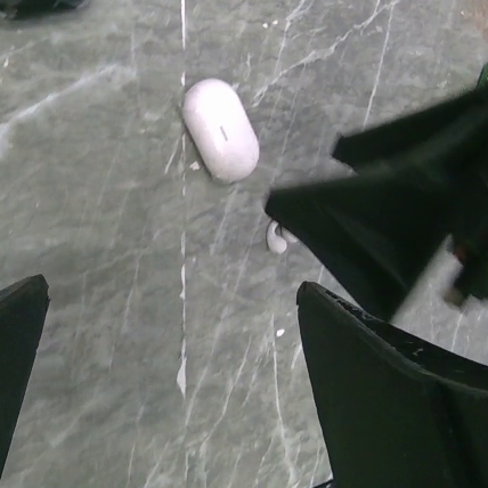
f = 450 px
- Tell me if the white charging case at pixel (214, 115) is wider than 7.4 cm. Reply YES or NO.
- NO.
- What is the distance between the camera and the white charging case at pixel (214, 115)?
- 27.5 cm.
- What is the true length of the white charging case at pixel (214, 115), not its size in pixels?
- 6.6 cm.
